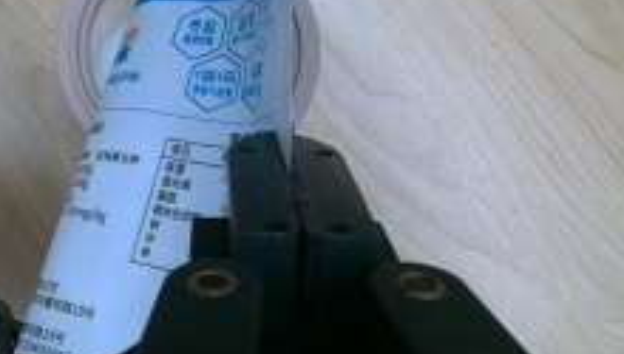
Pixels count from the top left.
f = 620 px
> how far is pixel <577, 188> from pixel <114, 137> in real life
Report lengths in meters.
0.241 m
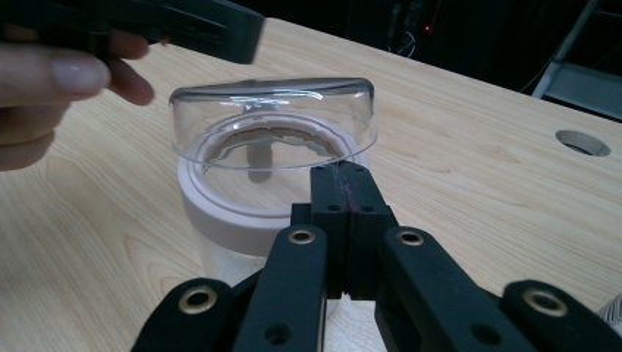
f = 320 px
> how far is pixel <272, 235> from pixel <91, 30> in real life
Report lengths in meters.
0.096 m
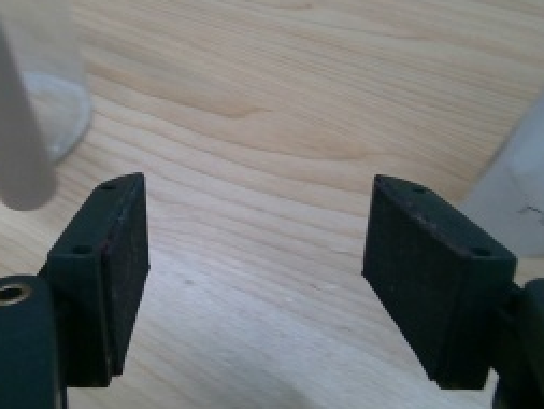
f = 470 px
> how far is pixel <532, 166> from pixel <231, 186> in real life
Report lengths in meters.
0.097 m
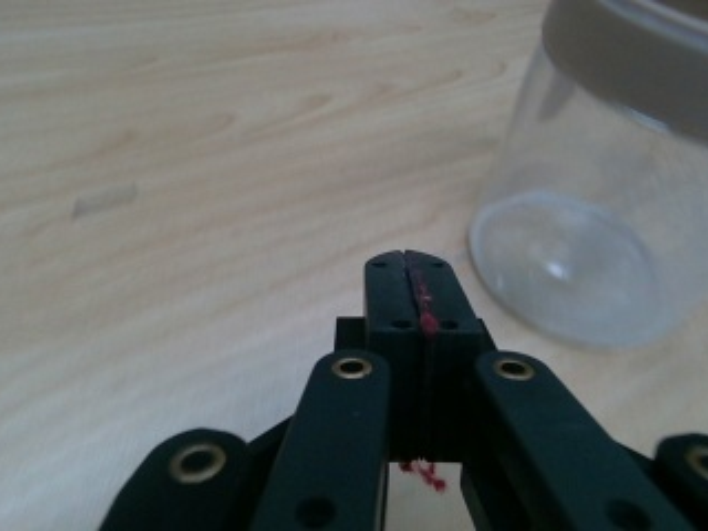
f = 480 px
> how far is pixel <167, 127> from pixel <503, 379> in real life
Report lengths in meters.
0.187 m
